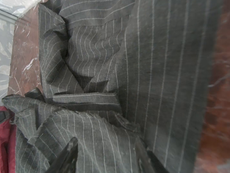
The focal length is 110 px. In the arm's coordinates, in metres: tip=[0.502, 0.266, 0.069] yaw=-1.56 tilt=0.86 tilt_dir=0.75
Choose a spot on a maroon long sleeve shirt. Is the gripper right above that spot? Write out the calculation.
Maroon long sleeve shirt: at (3, 141)
Spot straight below the gripper: (129, 127)
Offset right in the picture ≈ -0.403 m
Offset up in the picture ≈ -0.096 m
Picture right, in the arm's axes = (cos(yaw), sin(yaw)) = (cos(-1.56), sin(-1.56)) = (0.011, -1.000)
Picture up, in the arm's axes = (-sin(yaw), cos(yaw)) = (1.000, 0.011)
Move = offset right * picture right + offset up * picture up = -0.403 * (0.011, -1.000) + (-0.096) * (1.000, 0.011) = (-0.100, 0.402) m
Goal = tip + move = (0.502, 0.266) + (-0.100, 0.402) = (0.402, 0.668) m
Distance to move = sqrt((-0.100)^2 + 0.402^2) = 0.414 m
Lined up (within 0.02 m)? 0.414 >= 0.02, so no
